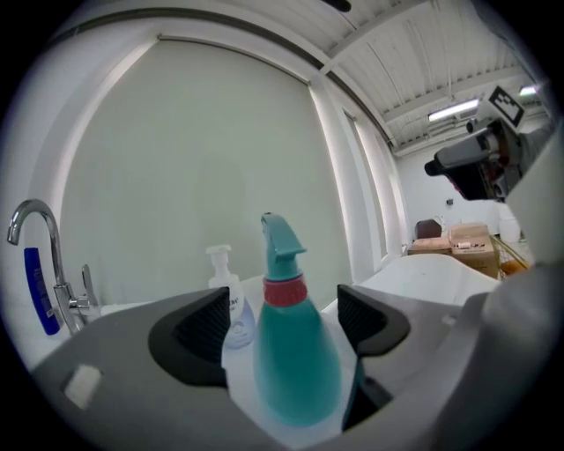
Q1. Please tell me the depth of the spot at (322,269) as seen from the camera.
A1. 723mm

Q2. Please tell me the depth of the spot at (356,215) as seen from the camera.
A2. 865mm

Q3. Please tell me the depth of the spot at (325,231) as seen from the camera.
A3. 781mm

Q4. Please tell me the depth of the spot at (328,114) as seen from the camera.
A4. 942mm

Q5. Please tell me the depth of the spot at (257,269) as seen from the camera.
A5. 513mm

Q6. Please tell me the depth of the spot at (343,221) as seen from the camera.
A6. 910mm

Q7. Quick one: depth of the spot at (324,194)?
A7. 832mm

